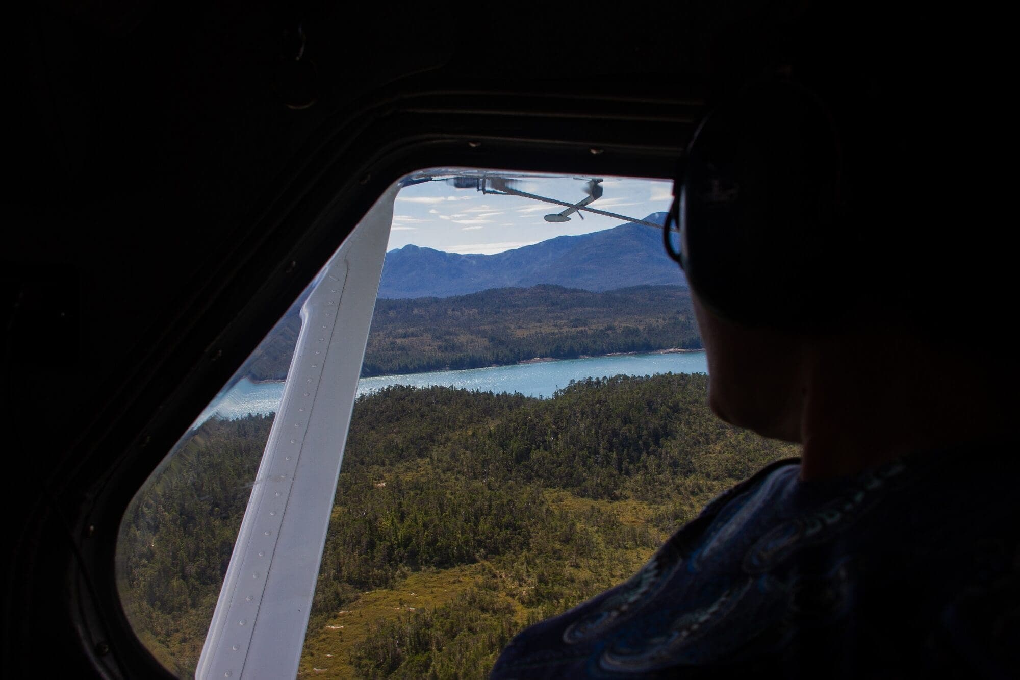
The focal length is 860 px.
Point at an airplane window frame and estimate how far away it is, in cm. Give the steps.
Position in the image: (312, 247)
Endpoints: (72, 609), (684, 99)
Size in the image = √((684 - 72)² + (609 - 99)²) = 797 px
Real size ≈ 77.1 cm
Distance = focal length × real size / size in the image = 860 × 77.1 / 797 = 83.2 cm
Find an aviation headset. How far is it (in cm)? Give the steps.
Position in the image: (769, 210)
Endpoints: (761, 82), (775, 327)
Size in the image = √((775 - 761)² + (327 - 82)²) = 245 px
Real size ≈ 15.0 cm
Distance = focal length × real size / size in the image = 860 × 15.0 / 245 = 52.7 cm
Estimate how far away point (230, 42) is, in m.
0.812
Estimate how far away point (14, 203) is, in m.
0.811
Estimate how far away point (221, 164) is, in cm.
80.9
